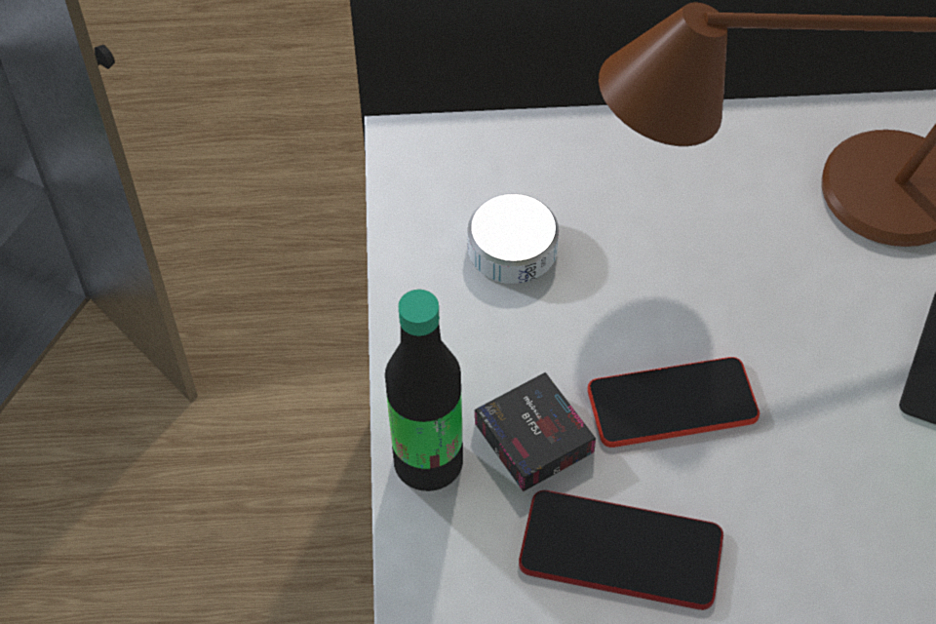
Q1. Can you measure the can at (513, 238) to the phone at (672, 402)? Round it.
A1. around 0.2 metres

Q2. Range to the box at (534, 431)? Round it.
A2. around 1.3 metres

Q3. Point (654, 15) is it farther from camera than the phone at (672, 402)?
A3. yes

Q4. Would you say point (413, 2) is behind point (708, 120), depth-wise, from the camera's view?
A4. yes

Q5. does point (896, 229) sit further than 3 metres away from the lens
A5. no

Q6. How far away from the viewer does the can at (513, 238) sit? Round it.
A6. around 1.4 metres

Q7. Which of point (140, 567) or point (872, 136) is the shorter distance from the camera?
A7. point (872, 136)

